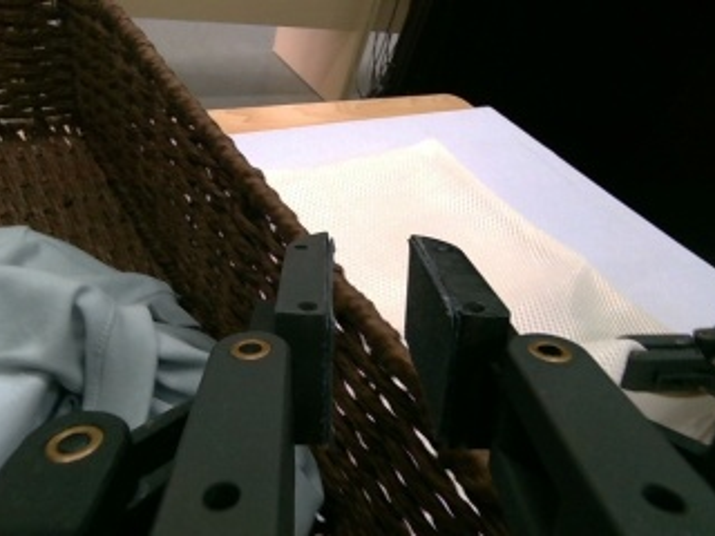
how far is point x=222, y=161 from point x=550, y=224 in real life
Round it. 37 cm
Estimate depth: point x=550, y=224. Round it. 46 cm
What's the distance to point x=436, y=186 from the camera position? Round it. 44 cm
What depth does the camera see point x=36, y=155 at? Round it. 31 cm
